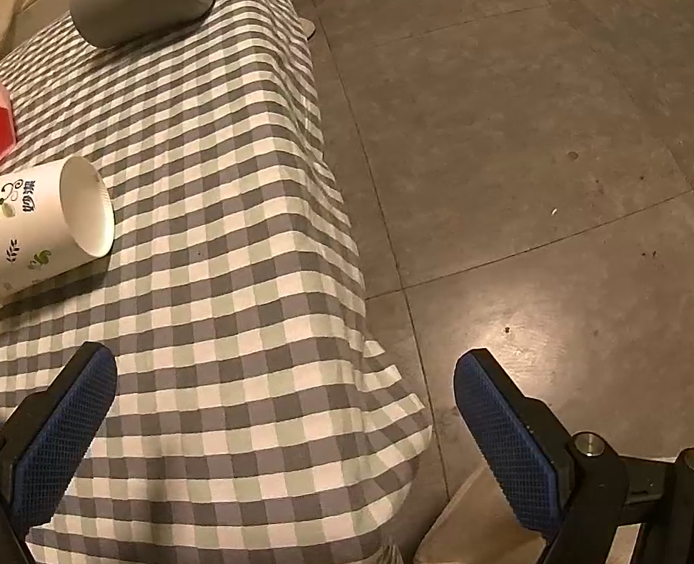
[request] distance camera the point at x=182, y=557
Answer in a sentence.
[reply] Looking through the camera, the point at x=182, y=557 is about 137 millimetres away.
[request] How far back from the lens is the point at x=657, y=101? Answer in a sentence.
[reply] The z-distance from the camera to the point at x=657, y=101 is 715 millimetres.
[request] Depth ordering question: the point at x=567, y=332 in front of the point at x=308, y=435 relative to the camera? Reply YES or NO.
[reply] NO.
[request] How far apart are the point at x=369, y=18 and the point at x=657, y=101 in real space, point to point? Answer in a sentence.
[reply] As the crow flies, the point at x=369, y=18 to the point at x=657, y=101 is 737 millimetres.
[request] Which sits closer to the camera, the point at x=369, y=18 or the point at x=189, y=99, in this frame? Answer in a sentence.
[reply] Depth-wise, of the point at x=369, y=18 and the point at x=189, y=99, the nearer is the point at x=189, y=99.
